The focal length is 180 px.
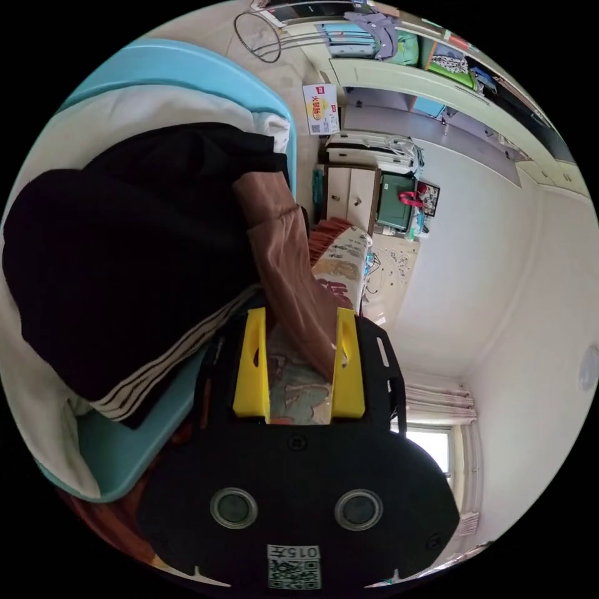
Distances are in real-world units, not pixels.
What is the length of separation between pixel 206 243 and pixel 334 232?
3.849 feet

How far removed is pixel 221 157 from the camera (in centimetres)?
14.9

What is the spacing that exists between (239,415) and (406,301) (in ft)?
8.164

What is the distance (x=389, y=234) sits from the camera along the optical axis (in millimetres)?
1577

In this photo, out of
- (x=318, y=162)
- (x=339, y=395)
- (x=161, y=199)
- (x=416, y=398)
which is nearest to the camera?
(x=339, y=395)

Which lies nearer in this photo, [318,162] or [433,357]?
[318,162]

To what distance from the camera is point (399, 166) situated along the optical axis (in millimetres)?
1026

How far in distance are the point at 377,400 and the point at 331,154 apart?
5.535 feet

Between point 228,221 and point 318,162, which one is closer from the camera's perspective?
point 228,221

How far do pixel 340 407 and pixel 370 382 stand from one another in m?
0.018

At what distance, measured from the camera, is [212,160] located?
139mm

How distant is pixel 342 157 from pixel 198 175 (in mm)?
1531

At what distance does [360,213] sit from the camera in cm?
125.5

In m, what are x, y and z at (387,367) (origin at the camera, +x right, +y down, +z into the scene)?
(0.042, 0.030, 0.076)

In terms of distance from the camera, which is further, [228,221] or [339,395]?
[228,221]

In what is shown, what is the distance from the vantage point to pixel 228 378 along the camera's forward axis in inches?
2.84

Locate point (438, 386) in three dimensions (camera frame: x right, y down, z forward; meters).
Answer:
(2.357, 1.389, 2.259)

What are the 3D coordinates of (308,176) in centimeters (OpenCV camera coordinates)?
(5.3, -97.6, 111.6)

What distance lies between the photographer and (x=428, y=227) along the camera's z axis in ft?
4.981

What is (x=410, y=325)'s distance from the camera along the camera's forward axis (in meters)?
2.256

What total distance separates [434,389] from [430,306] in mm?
1468

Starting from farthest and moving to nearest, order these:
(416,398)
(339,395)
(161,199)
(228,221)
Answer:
(416,398)
(228,221)
(161,199)
(339,395)

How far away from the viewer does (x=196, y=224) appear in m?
0.134
